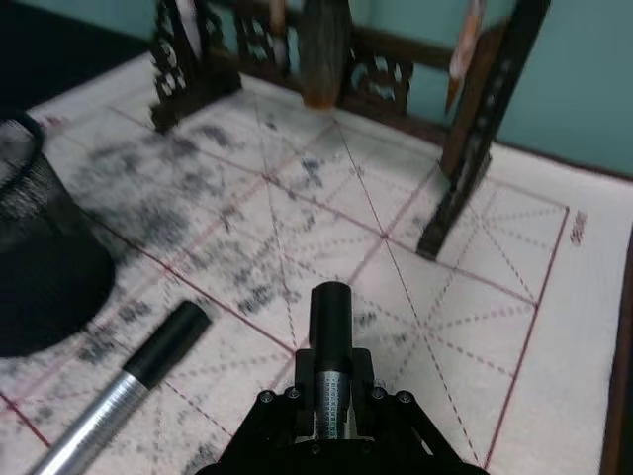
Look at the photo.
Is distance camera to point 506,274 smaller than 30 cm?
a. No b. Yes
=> b
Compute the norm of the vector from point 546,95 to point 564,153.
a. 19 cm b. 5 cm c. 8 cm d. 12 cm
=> b
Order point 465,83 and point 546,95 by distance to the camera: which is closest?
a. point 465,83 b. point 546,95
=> a
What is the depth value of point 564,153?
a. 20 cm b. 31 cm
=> b
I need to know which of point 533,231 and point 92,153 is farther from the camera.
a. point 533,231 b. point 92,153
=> b
